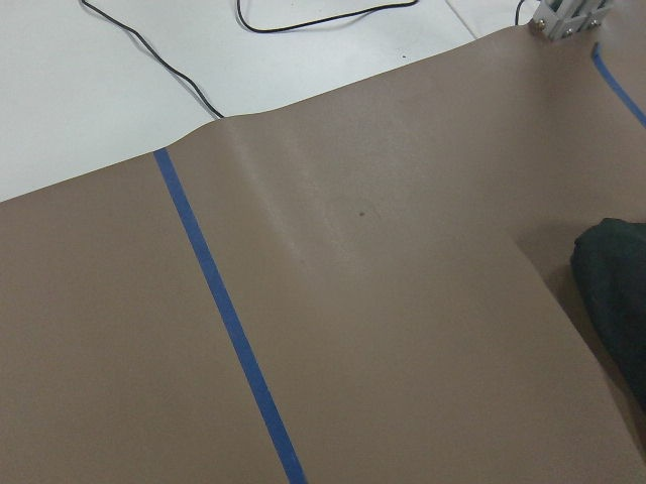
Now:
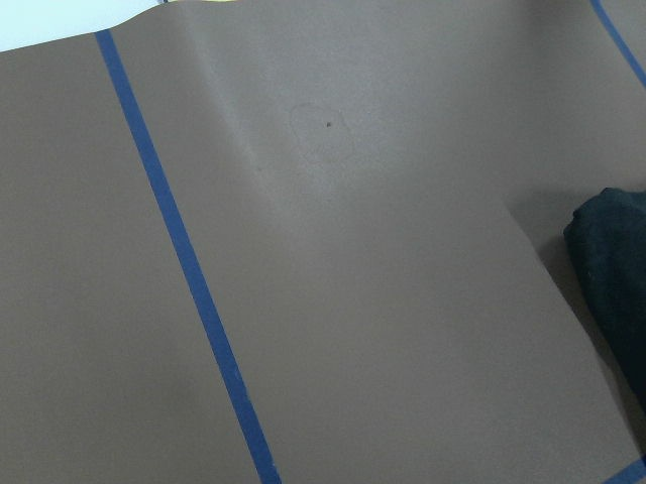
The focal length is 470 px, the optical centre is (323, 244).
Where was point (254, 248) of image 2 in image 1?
[302, 335]
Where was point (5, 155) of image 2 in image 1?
[84, 267]
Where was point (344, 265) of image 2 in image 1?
[385, 346]
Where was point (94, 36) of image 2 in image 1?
[153, 155]
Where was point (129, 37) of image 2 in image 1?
[183, 153]
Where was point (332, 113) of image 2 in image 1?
[364, 203]
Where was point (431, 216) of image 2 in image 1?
[464, 292]
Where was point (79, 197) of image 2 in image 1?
[147, 299]
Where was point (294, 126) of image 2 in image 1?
[330, 218]
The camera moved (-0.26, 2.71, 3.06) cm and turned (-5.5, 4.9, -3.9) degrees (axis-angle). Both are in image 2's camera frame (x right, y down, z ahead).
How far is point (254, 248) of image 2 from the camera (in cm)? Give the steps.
Match in image 1: (302, 335)
Lens distortion: small
With the camera's turn undone = (302, 335) rotated by (5.5, -4.9, 3.9) degrees = (257, 286)
Shift in y = 286 − 248 = 38 px
Pixels from centre = 286 − 244 = 42 px
Depth = (focal length × move down − pixels from centre × move ahead) ÷ shift = (470 × 2.71 − 42 × 3.06) ÷ 38 = (1273.7 − 128.52) ÷ 38 = 1145.18 ÷ 38 = 30.1 cm
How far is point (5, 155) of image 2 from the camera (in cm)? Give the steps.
Match in image 1: (84, 267)
Lens distortion: small
With the camera's turn undone = (84, 267) rotated by (5.5, -4.9, 3.9) degrees = (31, 203)
Shift in y = 203 − 155 = 48 px
Pixels from centre = 203 − 244 = -41 px
Depth = (focal length × move down − pixels from centre × move ahead) ÷ shift = (470 × 2.71 − (-41) × 3.06) ÷ 48 = (1273.7 − (-125.46)) ÷ 48 = 1399.16 ÷ 48 = 29.1 cm
